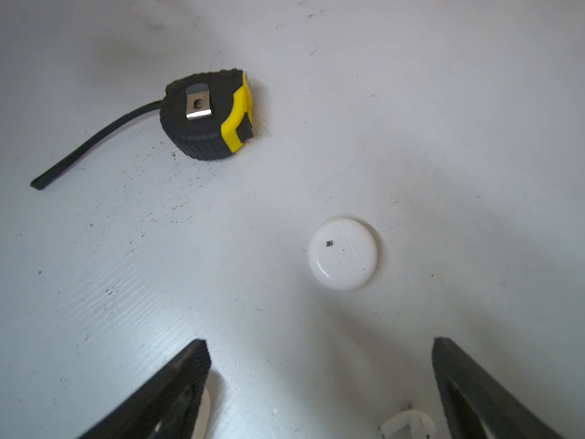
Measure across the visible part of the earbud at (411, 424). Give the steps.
Actual size ≈ 3.2 cm
Edge pixels: (382, 424), (434, 424)
Size in the image = 434 - 382 = 52 px
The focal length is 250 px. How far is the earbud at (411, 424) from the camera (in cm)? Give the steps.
Distance = focal length × actual size / size in the image = 250 × 3.2 / 52 = 15.4 cm
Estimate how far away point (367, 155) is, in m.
0.221
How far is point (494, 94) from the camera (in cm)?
24.8
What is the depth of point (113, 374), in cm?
16.2
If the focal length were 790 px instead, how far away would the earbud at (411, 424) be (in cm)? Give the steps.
Distance = focal length × actual size / size in the image = 790 × 3.2 / 52 = 48.6 cm
